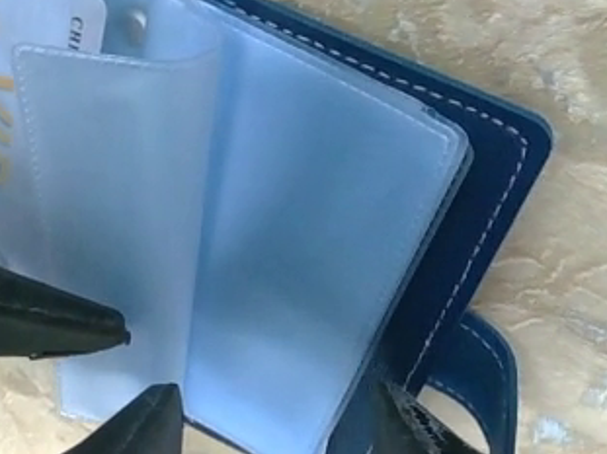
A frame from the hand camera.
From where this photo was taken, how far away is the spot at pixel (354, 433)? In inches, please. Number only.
6.7

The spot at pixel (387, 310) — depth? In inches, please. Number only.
5.9

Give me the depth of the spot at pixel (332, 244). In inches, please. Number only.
5.8

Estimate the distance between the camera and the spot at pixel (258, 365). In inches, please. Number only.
6.6

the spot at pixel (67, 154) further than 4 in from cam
Yes

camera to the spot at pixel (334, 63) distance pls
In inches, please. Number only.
5.3

